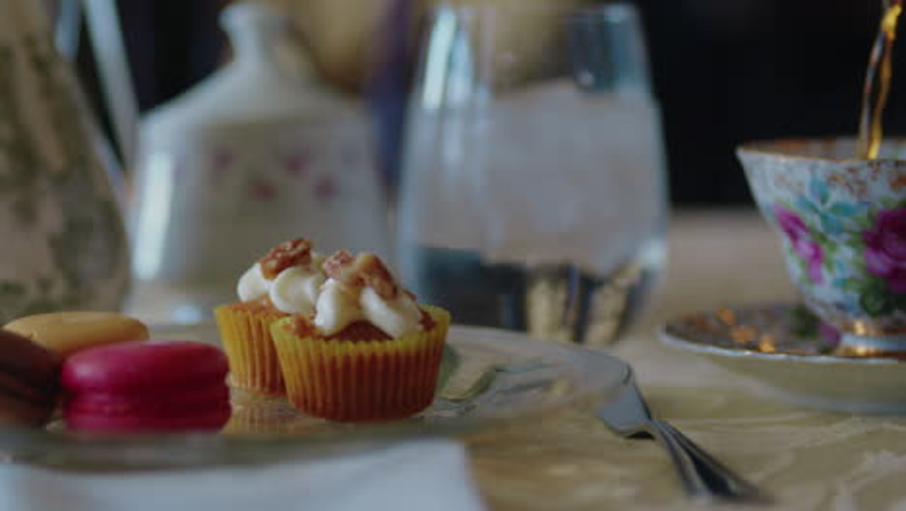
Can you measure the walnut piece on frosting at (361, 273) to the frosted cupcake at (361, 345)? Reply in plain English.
That's roughly 2.0cm.
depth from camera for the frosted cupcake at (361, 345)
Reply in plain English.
Around 46.6cm.
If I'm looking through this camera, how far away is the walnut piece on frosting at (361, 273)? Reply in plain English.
46.8cm or so.
